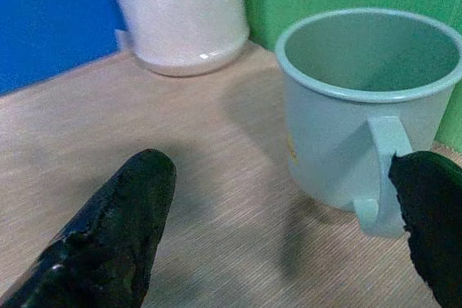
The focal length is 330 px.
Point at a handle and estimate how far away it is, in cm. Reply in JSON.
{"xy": [382, 127], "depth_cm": 12.7}
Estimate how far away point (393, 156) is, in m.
0.11
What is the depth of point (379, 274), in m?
0.16
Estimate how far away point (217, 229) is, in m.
0.18
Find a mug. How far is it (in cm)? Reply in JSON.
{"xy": [353, 97], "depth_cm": 12.8}
